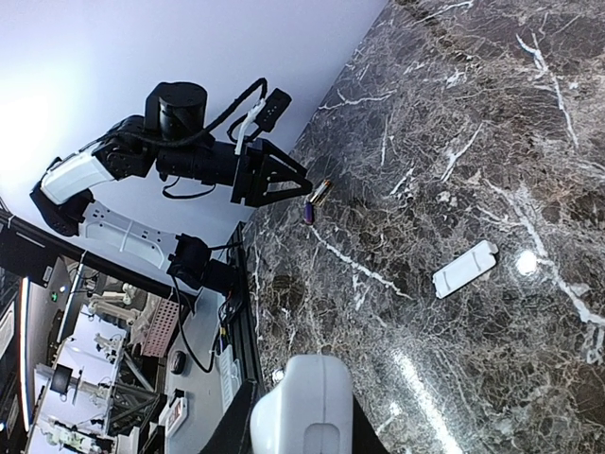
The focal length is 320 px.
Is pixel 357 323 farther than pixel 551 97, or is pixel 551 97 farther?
pixel 357 323

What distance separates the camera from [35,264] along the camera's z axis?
839mm

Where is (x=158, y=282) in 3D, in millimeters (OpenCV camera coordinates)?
(-392, 158, 876)

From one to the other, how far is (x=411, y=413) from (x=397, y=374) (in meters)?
0.04

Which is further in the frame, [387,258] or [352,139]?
[352,139]

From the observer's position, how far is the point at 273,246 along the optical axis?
583 millimetres

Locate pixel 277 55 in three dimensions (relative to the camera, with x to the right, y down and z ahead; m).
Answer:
(-0.037, -0.390, 0.665)

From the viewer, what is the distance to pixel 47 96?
0.58 m

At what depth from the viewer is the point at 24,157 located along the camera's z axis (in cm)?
62.5

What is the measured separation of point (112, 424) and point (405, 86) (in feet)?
12.17

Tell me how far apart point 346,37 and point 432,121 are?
47.3 cm

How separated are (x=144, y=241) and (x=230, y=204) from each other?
29.6 cm

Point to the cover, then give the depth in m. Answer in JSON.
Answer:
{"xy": [465, 269], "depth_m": 0.227}

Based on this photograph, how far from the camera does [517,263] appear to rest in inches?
7.49

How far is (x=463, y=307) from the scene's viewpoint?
217mm

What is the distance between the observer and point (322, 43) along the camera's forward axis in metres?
0.67

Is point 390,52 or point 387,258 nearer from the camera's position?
point 387,258

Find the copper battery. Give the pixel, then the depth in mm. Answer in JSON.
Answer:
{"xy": [321, 192], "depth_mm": 500}

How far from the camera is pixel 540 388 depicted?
0.14m
